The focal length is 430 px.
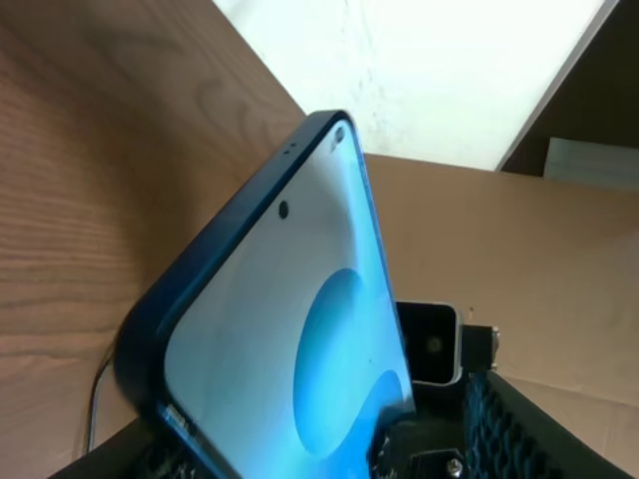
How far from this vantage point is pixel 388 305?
0.436 ft

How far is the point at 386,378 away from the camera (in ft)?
0.443

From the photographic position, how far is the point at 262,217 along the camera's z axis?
0.242ft

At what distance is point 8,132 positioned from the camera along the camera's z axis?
0.276 metres

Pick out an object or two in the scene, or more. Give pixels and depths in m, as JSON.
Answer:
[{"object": "brown cardboard wall", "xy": [561, 253], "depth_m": 0.811}, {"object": "phone", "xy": [282, 306], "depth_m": 0.081}]

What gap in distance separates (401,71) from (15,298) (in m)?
0.455

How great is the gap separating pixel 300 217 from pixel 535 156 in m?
0.933

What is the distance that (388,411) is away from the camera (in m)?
0.140

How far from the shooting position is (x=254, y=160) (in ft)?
2.027

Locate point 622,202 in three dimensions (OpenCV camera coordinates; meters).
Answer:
(0.584, -0.071, 0.788)

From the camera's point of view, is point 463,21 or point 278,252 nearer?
point 278,252

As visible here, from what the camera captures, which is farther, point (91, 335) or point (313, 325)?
point (91, 335)

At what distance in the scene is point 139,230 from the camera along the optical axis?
40.8cm

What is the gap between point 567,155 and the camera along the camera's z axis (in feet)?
2.827

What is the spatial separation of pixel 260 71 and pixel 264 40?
6.6cm

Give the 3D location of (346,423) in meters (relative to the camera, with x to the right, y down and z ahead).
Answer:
(0.007, 0.047, 0.111)

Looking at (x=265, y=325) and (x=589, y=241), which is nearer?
(x=265, y=325)

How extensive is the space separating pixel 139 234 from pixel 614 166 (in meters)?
0.887
